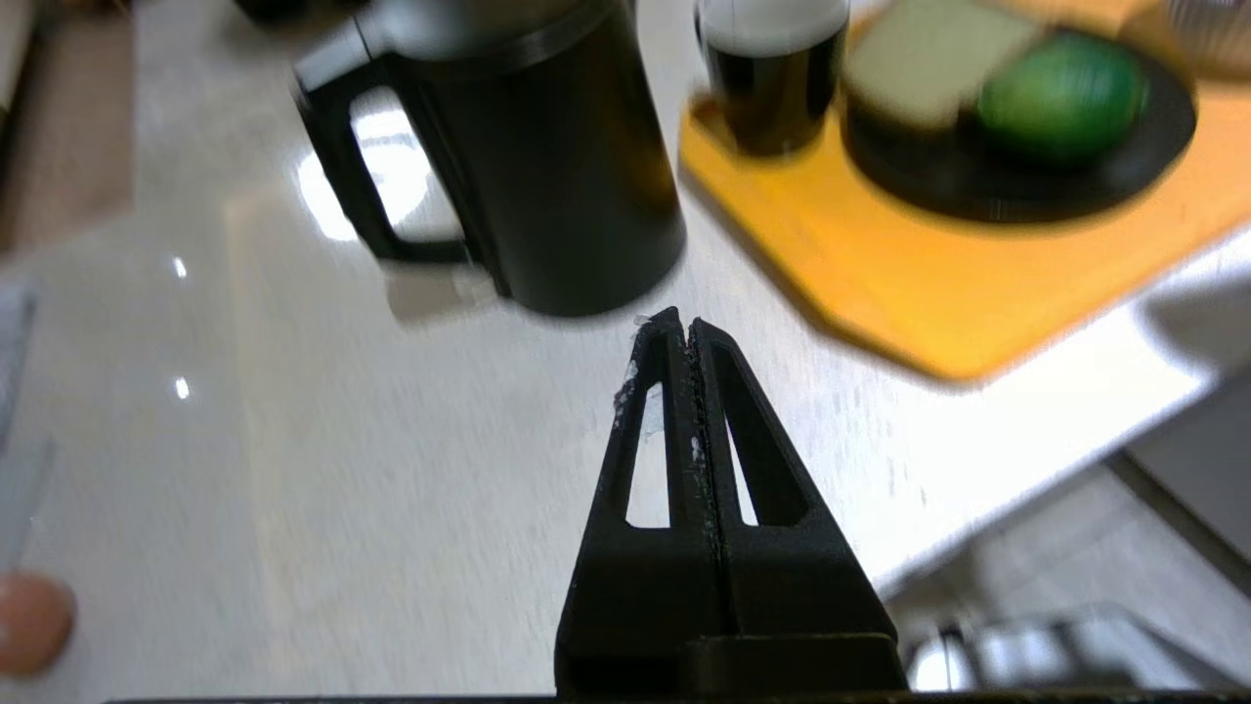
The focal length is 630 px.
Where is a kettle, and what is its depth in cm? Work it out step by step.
Position in the image: (528, 157)
Endpoints: (318, 158), (668, 158)
Size in pixels = 668 − 318 = 350 px
Actual size ≈ 18.9 cm
Distance from the camera = focal length × actual size ÷ size in pixels = 630 × 18.9 ÷ 350 = 34.0 cm
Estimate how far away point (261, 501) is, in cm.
40.3
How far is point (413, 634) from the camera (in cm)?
33.5
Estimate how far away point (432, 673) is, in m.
0.321
